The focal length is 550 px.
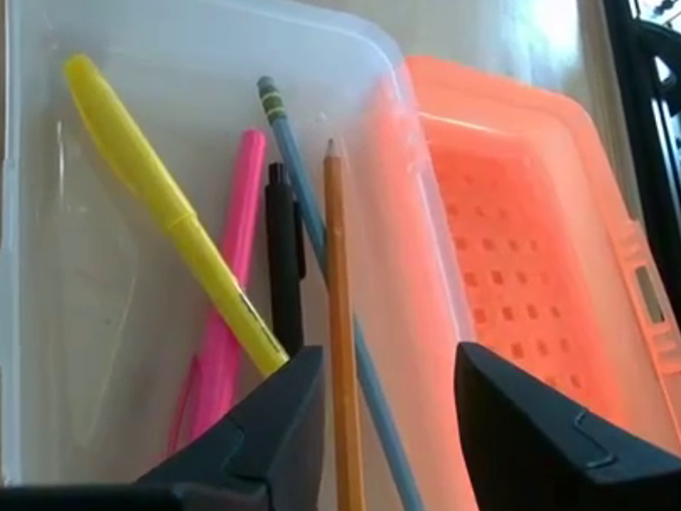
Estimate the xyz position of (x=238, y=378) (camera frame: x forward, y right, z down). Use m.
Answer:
(0.162, -0.031, 0.037)

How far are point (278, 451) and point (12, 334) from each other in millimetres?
114

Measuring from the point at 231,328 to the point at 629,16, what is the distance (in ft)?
1.336

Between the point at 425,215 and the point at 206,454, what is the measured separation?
16.2 cm

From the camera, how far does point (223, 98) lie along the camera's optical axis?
0.688ft

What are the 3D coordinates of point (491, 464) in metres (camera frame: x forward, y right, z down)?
(0.081, 0.023, 0.031)

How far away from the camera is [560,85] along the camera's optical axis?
0.352m

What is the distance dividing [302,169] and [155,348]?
0.081 meters

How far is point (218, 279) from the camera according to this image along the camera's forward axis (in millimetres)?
159

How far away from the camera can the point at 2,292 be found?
0.146 m

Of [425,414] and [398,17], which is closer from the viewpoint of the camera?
[425,414]

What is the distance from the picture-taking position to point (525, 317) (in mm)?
247

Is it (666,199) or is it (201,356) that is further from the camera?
(666,199)

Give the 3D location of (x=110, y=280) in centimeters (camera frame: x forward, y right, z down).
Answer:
(16.2, -6.9, 0.8)

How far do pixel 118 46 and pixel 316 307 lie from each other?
0.114 metres

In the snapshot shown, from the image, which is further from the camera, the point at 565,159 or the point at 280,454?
the point at 565,159

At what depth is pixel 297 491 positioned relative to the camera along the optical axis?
7.2 centimetres

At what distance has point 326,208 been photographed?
0.658 ft

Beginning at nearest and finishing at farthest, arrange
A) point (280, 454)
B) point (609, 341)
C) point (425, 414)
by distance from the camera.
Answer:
point (280, 454)
point (425, 414)
point (609, 341)

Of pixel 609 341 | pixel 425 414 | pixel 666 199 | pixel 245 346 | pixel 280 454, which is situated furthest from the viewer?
pixel 666 199

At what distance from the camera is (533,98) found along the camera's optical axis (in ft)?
0.945

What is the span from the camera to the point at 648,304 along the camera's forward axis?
27.6 centimetres

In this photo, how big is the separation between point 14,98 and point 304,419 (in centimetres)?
14.4
